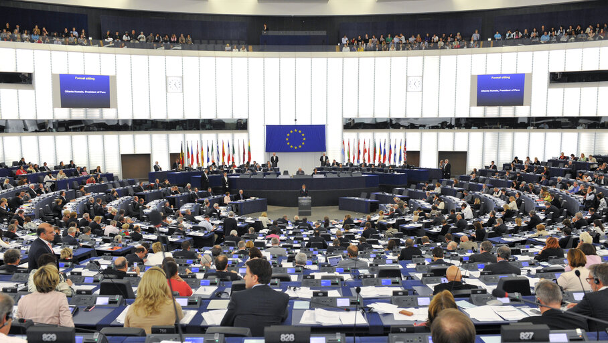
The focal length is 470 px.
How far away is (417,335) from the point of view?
4.18 metres

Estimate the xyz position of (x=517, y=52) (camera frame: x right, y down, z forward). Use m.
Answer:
(14.68, -8.18, 32.44)

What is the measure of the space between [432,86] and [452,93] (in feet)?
4.99

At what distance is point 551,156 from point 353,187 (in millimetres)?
15716

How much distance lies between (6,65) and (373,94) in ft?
79.7

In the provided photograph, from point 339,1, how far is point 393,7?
13.7 ft

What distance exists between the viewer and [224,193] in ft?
87.2

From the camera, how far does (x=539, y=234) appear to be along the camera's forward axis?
12891mm

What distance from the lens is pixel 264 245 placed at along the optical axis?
1228 cm

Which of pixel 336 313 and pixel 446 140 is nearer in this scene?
pixel 336 313

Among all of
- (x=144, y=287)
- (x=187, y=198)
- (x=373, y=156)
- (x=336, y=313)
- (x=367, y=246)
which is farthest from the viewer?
(x=373, y=156)

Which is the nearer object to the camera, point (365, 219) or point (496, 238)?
point (496, 238)

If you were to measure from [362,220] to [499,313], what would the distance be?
41.7 ft

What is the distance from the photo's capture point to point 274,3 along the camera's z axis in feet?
121

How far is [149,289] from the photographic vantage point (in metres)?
4.89

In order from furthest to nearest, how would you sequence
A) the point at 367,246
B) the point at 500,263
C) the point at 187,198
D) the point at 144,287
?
the point at 187,198 → the point at 367,246 → the point at 500,263 → the point at 144,287

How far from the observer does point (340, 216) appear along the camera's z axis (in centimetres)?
2308

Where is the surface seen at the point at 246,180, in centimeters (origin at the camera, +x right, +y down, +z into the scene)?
(-317, 50, 2612)

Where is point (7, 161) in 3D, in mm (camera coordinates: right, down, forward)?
(-18555, -607, 29453)

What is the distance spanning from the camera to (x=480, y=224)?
13.8 metres

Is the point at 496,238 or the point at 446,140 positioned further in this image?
the point at 446,140

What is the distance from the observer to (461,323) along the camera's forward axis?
269 cm

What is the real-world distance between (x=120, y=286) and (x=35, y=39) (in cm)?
2864
